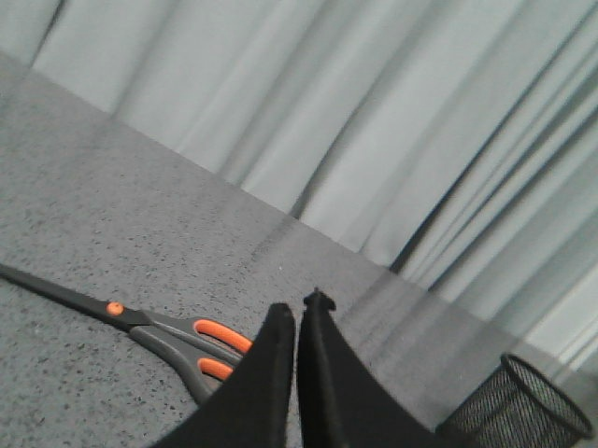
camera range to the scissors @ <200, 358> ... 31 cm
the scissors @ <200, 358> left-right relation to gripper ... left
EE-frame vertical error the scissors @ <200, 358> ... 13 cm down
